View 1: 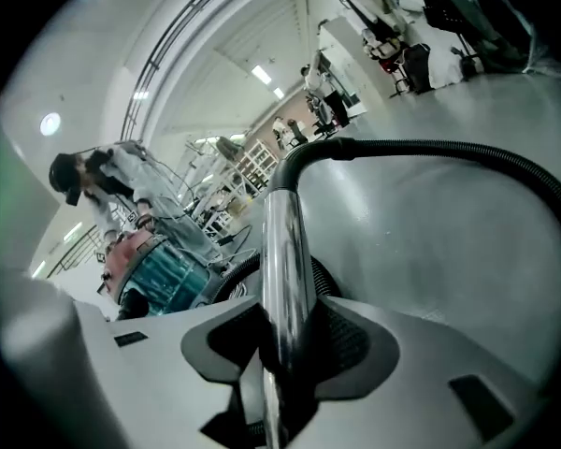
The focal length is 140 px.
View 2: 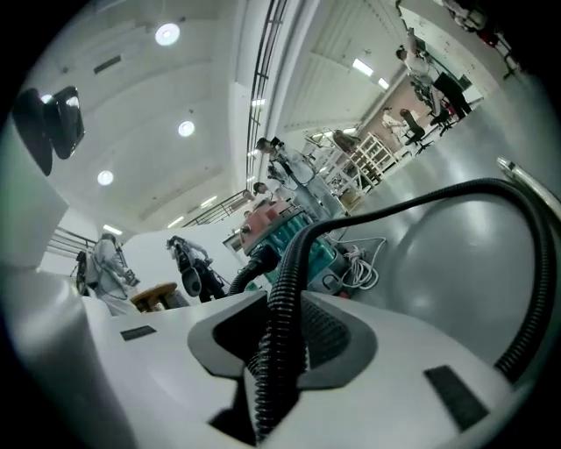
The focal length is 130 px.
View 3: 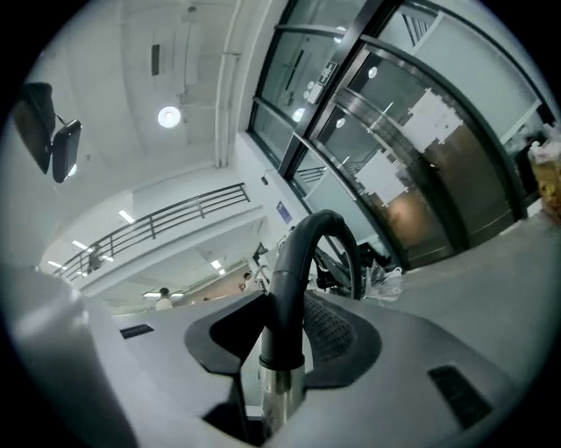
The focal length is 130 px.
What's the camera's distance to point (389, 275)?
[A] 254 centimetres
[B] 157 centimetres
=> B
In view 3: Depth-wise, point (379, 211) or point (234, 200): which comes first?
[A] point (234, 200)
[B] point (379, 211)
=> B
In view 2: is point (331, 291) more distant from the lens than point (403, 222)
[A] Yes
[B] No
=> B
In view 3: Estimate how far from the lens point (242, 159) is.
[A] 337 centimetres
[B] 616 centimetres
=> A
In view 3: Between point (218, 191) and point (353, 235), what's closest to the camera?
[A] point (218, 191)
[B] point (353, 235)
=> B
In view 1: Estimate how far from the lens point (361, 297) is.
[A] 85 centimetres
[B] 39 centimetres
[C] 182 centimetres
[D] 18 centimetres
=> D
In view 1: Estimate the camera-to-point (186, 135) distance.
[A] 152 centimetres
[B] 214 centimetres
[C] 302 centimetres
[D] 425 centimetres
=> C
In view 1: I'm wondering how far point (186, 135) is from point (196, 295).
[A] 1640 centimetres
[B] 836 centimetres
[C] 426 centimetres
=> C
